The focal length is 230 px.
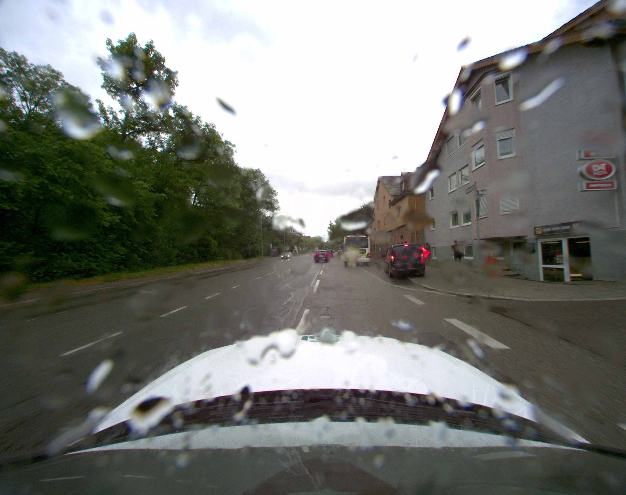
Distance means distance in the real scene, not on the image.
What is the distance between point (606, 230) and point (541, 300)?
4.46 meters

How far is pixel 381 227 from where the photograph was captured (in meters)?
33.8

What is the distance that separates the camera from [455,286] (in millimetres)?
8978

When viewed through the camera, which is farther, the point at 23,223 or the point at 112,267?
the point at 112,267

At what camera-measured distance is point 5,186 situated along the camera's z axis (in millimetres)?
9404

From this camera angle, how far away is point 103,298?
8624 mm

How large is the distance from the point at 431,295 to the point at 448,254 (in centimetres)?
1288

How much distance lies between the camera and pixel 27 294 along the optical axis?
955 cm

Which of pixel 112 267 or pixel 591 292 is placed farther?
pixel 112 267

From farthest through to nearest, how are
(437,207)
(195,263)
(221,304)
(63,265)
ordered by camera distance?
(195,263) → (437,207) → (63,265) → (221,304)

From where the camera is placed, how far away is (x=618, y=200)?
7635mm

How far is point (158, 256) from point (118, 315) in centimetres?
1721

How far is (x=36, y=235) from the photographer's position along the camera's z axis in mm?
11809

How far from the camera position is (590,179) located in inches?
309

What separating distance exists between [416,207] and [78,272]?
2539cm

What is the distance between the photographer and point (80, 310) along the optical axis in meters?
6.62

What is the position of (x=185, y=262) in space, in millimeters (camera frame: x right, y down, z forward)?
(-14538, 1739, 25906)

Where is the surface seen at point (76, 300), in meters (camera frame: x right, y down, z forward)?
(-8.50, 1.90, 8.28)

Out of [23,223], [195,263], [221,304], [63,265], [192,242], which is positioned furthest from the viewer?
[195,263]

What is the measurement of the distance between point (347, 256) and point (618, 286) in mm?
16253

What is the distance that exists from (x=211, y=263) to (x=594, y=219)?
91.9ft

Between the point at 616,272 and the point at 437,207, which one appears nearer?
the point at 616,272

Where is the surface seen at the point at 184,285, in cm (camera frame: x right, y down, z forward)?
(-628, 184, 1105)
